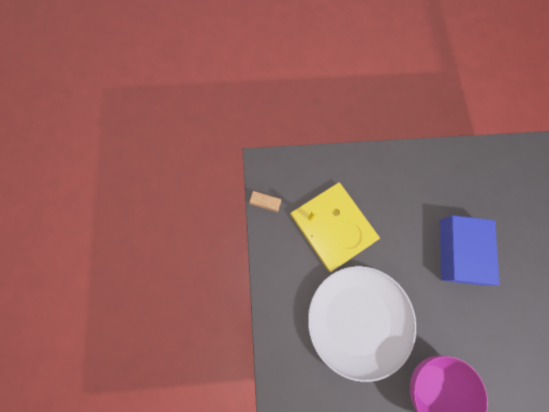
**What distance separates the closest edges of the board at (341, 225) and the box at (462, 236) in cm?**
12.6

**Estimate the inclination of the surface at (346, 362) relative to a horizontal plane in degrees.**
23

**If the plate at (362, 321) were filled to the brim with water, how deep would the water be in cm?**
2.3

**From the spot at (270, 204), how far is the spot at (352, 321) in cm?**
26.7

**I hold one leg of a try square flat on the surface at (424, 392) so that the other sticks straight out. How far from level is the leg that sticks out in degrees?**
89

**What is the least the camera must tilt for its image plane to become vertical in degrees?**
76

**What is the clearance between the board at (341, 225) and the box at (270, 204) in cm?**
2.6

